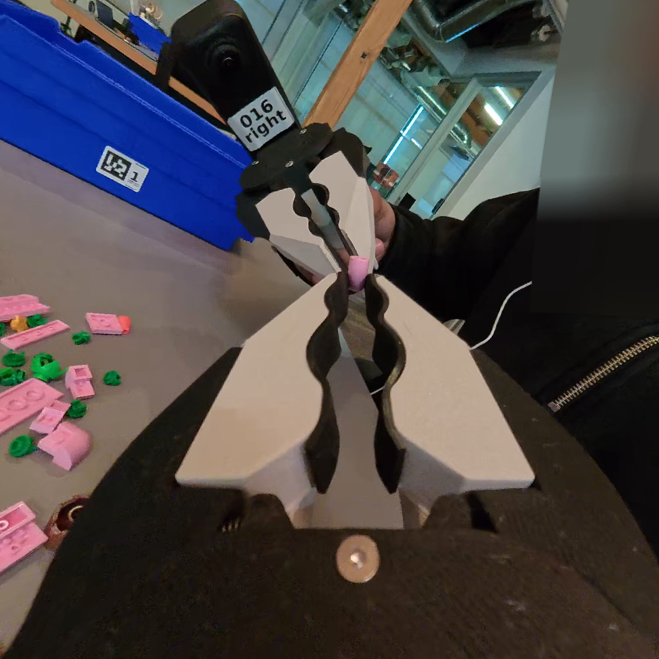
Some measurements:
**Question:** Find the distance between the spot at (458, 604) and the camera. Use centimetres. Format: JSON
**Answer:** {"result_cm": 4.6}

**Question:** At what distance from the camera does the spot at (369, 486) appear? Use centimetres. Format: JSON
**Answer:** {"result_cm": 26.6}

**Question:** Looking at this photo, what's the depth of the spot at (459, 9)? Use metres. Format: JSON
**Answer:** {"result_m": 3.122}

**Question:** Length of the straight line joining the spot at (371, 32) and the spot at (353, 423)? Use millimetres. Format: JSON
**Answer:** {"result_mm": 2921}

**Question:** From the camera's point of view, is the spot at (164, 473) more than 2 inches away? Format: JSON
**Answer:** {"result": true}

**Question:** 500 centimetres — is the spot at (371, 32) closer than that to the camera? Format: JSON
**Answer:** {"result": true}

